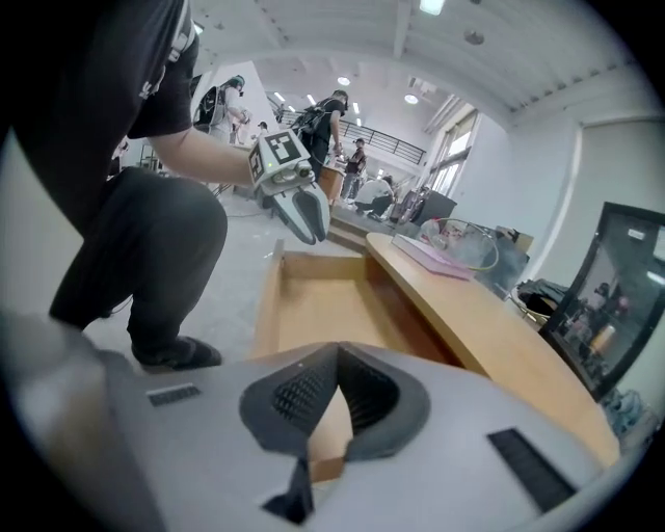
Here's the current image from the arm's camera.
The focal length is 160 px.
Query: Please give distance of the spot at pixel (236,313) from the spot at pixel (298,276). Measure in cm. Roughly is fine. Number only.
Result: 43
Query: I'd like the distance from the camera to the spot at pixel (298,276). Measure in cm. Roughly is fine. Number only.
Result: 35
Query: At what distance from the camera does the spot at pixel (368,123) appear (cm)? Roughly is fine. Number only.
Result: 516
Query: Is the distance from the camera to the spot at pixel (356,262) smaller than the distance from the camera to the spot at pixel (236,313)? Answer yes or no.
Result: Yes
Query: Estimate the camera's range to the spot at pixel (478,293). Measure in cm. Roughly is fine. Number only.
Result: 33
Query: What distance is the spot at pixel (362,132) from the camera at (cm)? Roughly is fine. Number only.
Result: 543
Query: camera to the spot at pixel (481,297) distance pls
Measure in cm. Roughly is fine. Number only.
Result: 31
